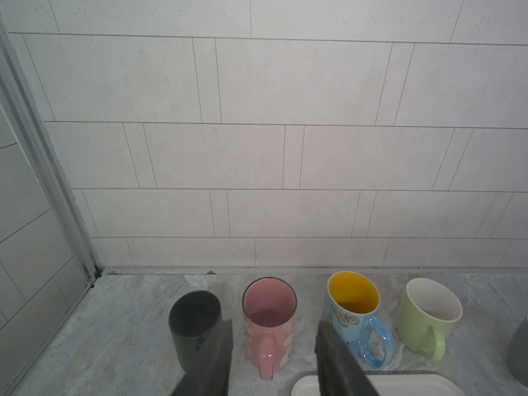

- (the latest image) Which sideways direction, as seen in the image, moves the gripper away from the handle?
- left
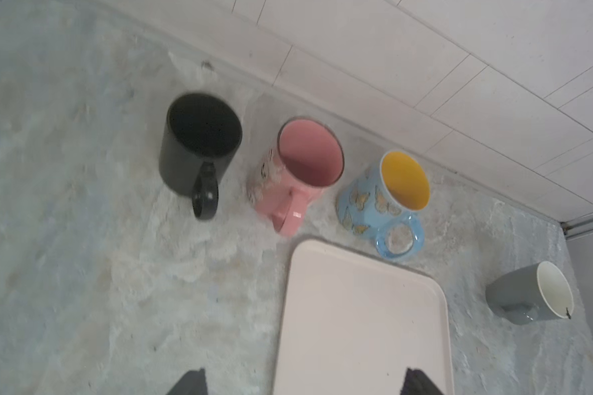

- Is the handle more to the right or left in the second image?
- right
